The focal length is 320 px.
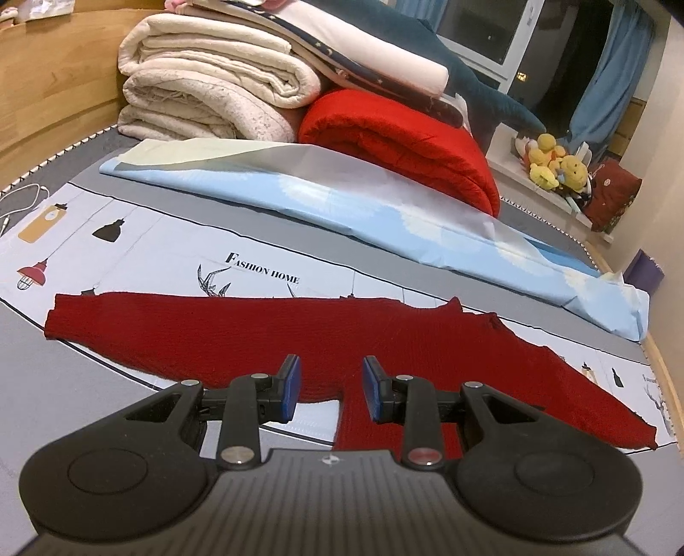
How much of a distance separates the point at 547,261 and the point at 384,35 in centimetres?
84.9

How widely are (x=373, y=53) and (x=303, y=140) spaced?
0.996ft

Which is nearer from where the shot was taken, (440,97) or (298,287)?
(298,287)

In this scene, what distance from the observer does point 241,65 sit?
0.640 metres

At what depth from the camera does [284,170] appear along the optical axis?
69.2 cm

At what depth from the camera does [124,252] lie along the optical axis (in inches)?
17.62

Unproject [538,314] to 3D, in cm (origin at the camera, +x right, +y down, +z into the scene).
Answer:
(50.6, 7.2, 67.0)

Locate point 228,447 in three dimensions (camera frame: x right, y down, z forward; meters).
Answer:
(-0.024, 0.036, 0.063)

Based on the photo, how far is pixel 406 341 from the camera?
477 mm

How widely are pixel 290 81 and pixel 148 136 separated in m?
0.427

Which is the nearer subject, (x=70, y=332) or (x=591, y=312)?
(x=70, y=332)

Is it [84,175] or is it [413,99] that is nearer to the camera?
[84,175]

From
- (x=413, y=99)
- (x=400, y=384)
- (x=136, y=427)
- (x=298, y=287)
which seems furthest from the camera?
(x=413, y=99)

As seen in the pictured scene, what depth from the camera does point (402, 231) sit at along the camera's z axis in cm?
71.6

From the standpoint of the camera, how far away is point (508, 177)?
46.40 inches

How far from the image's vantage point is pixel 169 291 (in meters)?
0.428

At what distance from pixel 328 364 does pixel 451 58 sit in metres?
0.889

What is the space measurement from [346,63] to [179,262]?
0.628m

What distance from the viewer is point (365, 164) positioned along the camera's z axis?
2.345ft

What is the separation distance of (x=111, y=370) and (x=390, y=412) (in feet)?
1.194

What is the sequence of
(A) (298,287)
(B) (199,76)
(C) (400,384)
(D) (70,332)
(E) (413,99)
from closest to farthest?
(C) (400,384)
(D) (70,332)
(A) (298,287)
(B) (199,76)
(E) (413,99)

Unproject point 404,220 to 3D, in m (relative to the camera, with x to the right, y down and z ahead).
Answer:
(0.171, -0.157, 0.746)

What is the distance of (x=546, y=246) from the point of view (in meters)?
0.970
